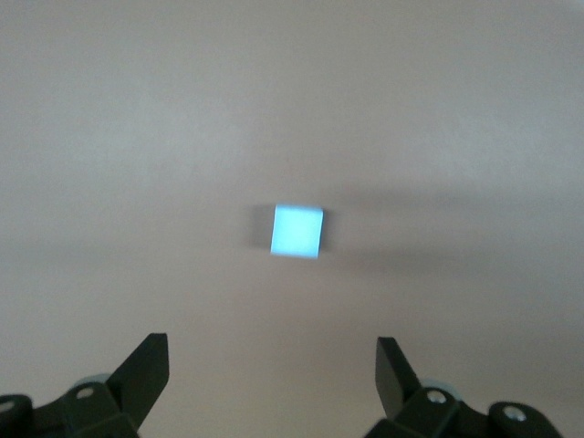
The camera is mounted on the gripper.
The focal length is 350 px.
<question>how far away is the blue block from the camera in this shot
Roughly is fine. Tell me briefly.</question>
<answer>Depth: 0.45 m.</answer>
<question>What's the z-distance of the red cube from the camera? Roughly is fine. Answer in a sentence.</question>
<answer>I can't tell, because I don't see any red cube.</answer>
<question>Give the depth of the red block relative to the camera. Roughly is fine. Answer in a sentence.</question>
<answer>I don't see a red block.</answer>
